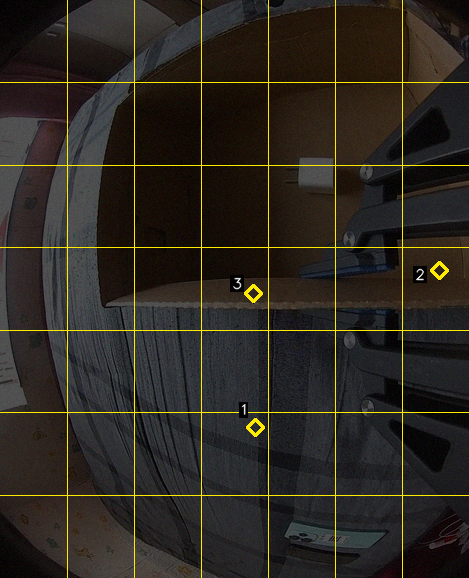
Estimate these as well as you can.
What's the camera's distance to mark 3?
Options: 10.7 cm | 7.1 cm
10.7 cm
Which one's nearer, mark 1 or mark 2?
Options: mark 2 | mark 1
mark 2
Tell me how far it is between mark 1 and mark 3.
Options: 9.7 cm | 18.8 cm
18.8 cm
